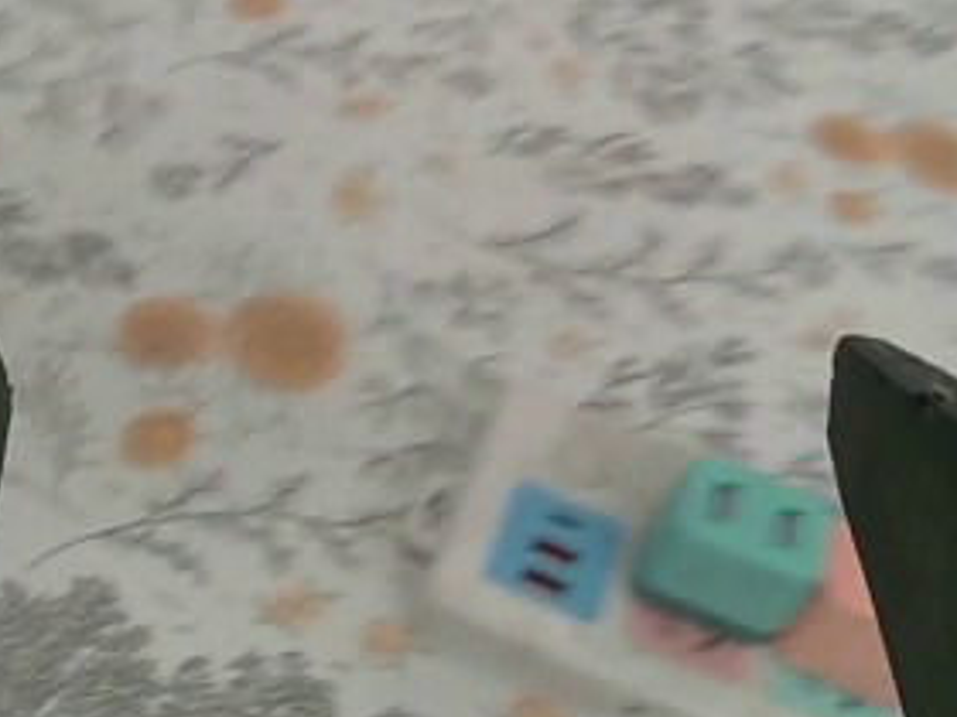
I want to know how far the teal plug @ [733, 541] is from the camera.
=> 34.4 cm, roughly.
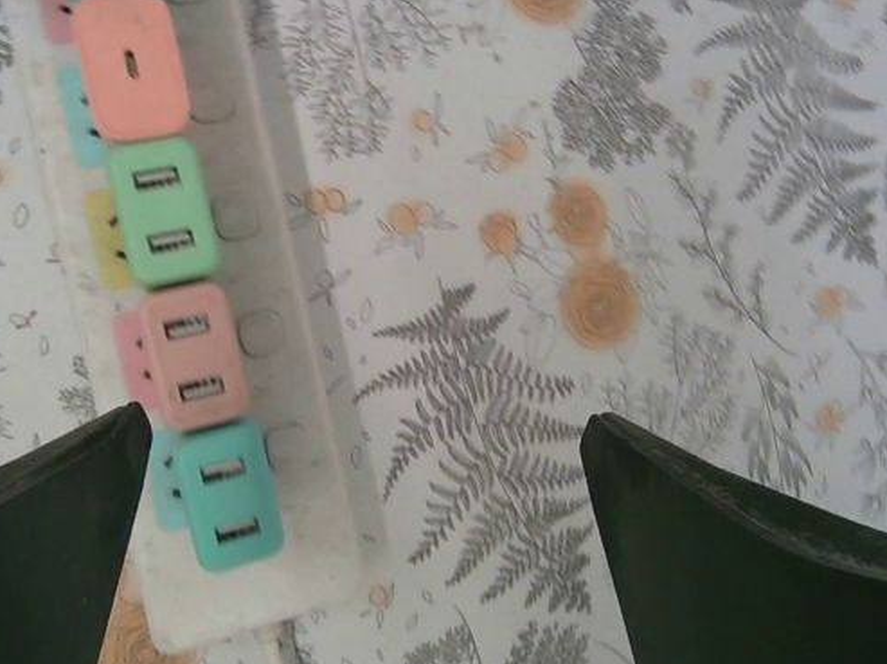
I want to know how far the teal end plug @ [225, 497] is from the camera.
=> 20.2 cm, roughly.
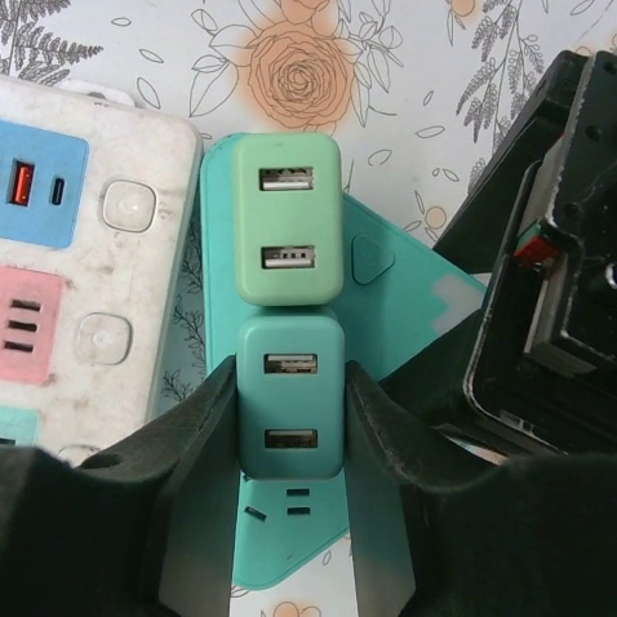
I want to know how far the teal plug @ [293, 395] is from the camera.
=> 11.9 cm, roughly.
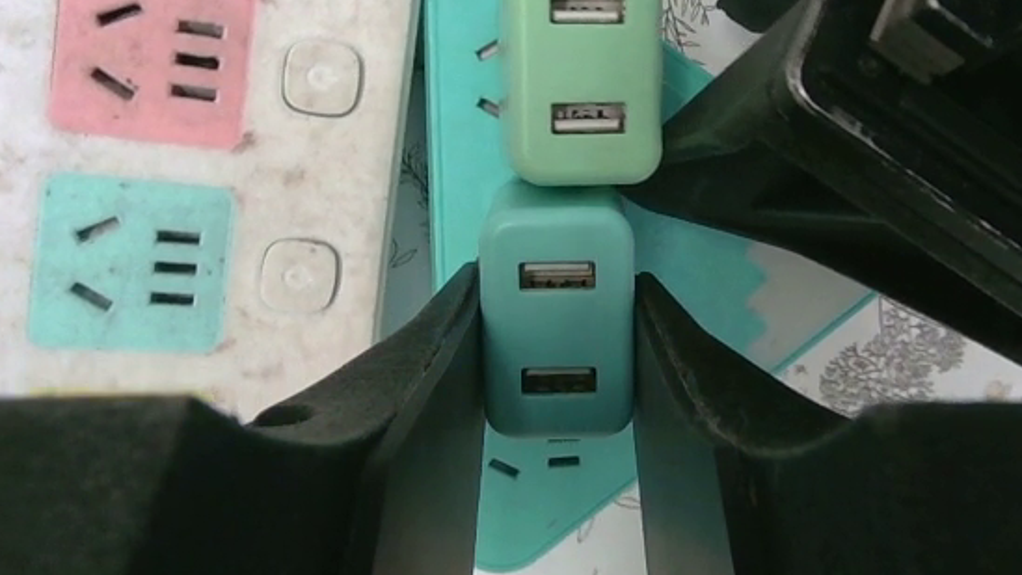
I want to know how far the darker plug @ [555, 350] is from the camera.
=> 11.9 cm, roughly.
